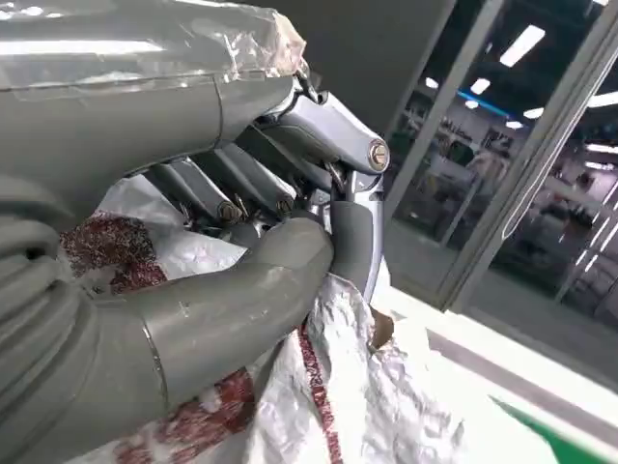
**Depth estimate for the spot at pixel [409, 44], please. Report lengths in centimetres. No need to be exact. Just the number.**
23

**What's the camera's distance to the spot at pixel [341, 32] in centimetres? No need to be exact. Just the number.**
24

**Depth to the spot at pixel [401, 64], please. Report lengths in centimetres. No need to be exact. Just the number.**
24

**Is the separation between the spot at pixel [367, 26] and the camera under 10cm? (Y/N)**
N.

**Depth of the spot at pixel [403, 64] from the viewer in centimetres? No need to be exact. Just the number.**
24

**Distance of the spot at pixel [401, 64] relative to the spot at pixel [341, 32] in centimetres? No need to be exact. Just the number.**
4

